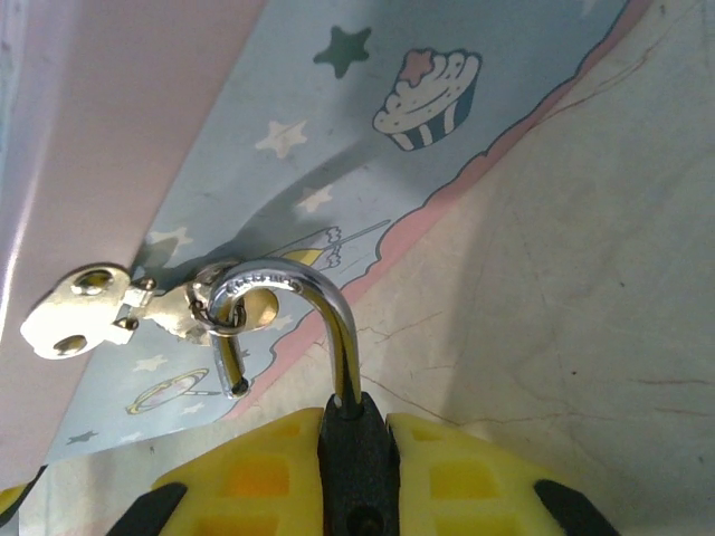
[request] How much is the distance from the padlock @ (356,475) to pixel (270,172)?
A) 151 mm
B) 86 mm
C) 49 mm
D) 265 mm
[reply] C) 49 mm
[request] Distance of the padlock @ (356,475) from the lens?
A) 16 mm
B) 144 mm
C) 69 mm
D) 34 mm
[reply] C) 69 mm
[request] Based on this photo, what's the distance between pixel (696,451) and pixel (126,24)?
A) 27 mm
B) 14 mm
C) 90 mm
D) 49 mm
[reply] C) 90 mm
